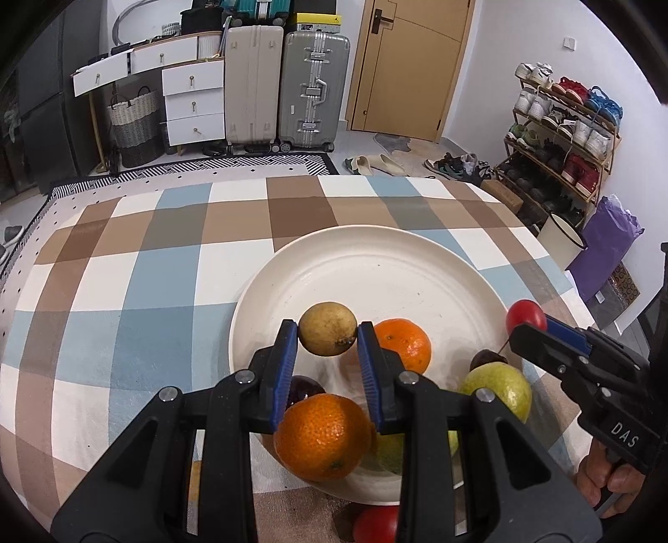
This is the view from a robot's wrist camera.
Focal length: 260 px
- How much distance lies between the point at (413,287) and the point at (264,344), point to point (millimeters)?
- Roughly 139 millimetres
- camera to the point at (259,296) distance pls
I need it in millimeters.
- Roughly 177 millimetres
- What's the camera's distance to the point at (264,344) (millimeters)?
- Roughly 165 millimetres
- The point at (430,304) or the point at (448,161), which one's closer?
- The point at (430,304)
